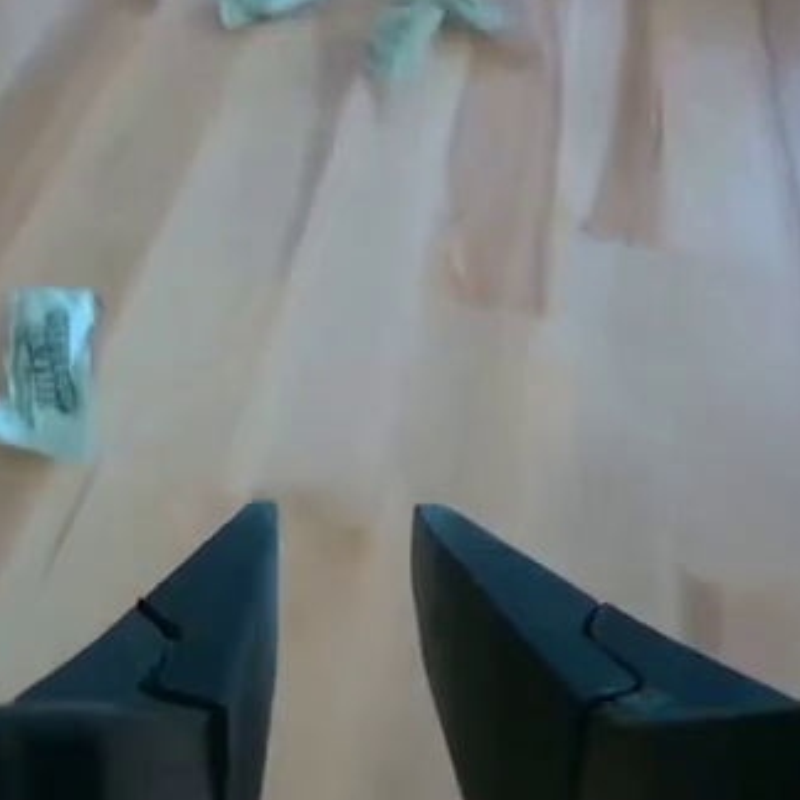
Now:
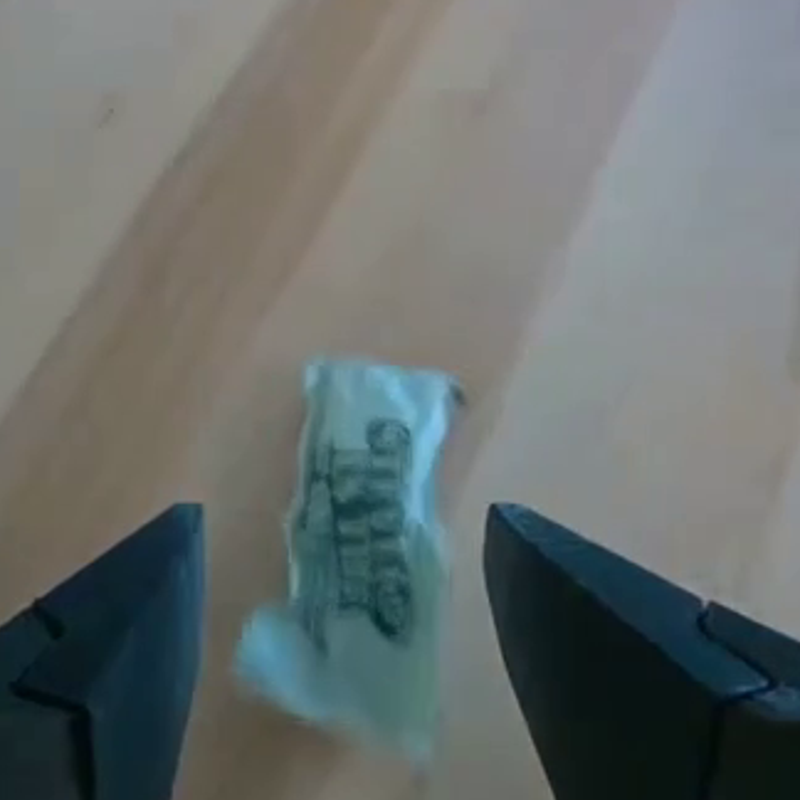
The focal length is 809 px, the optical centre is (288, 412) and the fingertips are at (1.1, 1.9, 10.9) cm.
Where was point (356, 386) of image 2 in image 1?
[39, 298]
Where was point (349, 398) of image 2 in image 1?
[35, 303]
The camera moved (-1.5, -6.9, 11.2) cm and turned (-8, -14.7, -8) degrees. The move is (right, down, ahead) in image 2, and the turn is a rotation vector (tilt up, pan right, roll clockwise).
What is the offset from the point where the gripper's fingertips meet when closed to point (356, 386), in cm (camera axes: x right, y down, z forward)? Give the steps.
Same point in image 1: (39, 298)
Lens distortion: small
Corrected for the turn = (39, 298) rotated by (8, 14.7, 8) degrees = (275, 168)
Shift in y = 168 - 386 = -218 px
Pixels from centre = 168 - 412 = -244 px
Depth = (focal length * move down - pixels from centre * move ahead) / shift = (809 * (-6.9) - (-244) * 11.2) / (-218) = (-5582.1 - (-2732.8)) / (-218) = -2849.3 / (-218) = 13.1 cm
Right of the camera = (x - centre x) * depth / focal length = (356 - 288) * 13.1 / 809 = 1.1 cm
Down from the camera = (y - centre y) * depth / focal length = (386 - 412) * 13.1 / 809 = -0.4 cm
Offset = (right, down, depth) - fingertips = (1.1, -0.4, 13.1) - (1.1, 1.9, 10.9) = (0.0, -2.3, 2.2) cm
If I closed now, would that point be between the fingertips? no
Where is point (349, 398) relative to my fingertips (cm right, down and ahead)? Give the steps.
Same point in image 1: (35, 303)
Lens distortion: small
Corrected for the turn = (35, 303) rotated by (8, 14.7, 8) degrees = (271, 172)
Shift in y = 172 - 398 = -226 px
Pixels from centre = 172 - 412 = -240 px
Depth = (focal length * move down - pixels from centre * move ahead) / shift = (809 * (-6.9) - (-240) * 11.2) / (-226) = (-5582.1 - (-2688)) / (-226) = -2894.1 / (-226) = 12.8 cm
Right of the camera = (x - centre x) * depth / focal length = (349 - 288) * 12.8 / 809 = 1.0 cm
Down from the camera = (y - centre y) * depth / focal length = (398 - 412) * 12.8 / 809 = -0.2 cm
Offset = (right, down, depth) - fingertips = (1.0, -0.2, 12.8) - (1.1, 1.9, 10.9) = (-0.1, -2.1, 1.9) cm
If I closed now, would that point be between the fingertips? no
